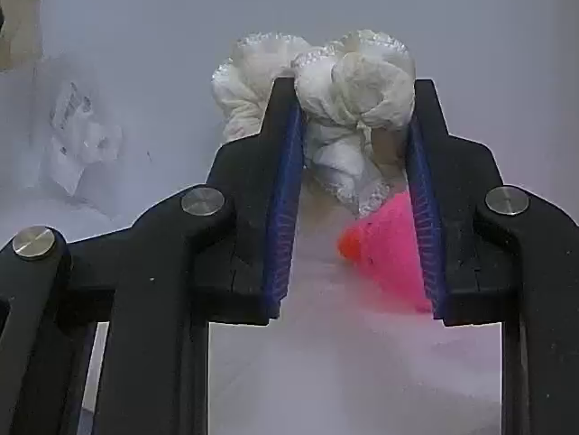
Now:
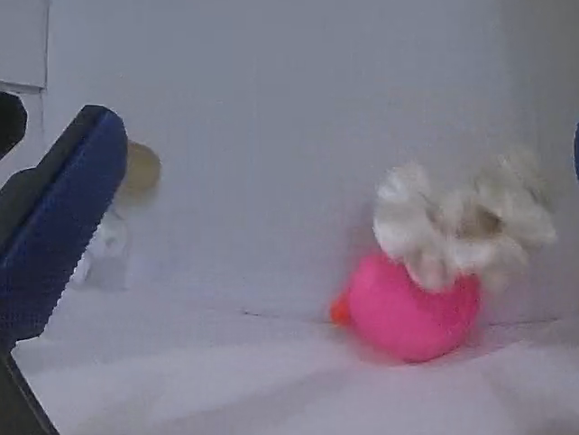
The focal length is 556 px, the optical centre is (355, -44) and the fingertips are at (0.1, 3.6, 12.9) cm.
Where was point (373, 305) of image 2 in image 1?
[391, 247]
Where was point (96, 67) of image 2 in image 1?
out of view
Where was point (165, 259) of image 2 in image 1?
[159, 172]
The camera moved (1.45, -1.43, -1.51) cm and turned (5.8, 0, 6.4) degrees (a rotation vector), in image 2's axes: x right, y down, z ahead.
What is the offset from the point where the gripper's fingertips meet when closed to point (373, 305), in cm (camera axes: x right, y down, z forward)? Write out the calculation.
Same point in image 1: (391, 247)
Lens distortion: large, but it mostly cancels out here
With the camera's turn undone = (391, 247) rotated by (-5.8, 0, -6.4) degrees = (431, 317)
Disparity in x = 431 - 373 = 58 px
Pixels from centre = 431 - 355 = 76 px
Depth = (focal length × move right - pixels from centre × move ahead) / disparity = (556 × 1.45 - 76 × (-1.51)) / 58 = (806.2 - (-114.76)) / 58 = 920.96 / 58 = 15.9 cm
Right of the camera ≈ 0.6 cm
Down from the camera ≈ 11.6 cm
Offset = (right, down, depth) - fingertips = (0.6, 11.6, 15.9) - (0.1, 3.6, 12.9) = (0.5, 8.0, 3.0) cm
Would closing now pinch that exact spot? no
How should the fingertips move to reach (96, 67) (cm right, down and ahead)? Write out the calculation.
Same point in image 1: out of view, so can't triangulate
Estimated depth ≈ 26.8 cm
Right of the camera ≈ -13.8 cm
Down from the camera ≈ 5.8 cm
Offset = (right, down, depth) - fingertips = (-13.8, 5.8, 26.8) - (0.1, 3.6, 12.9) = (-13.9, 2.2, 13.9) cm
Would closing now pinch that exact spot? no
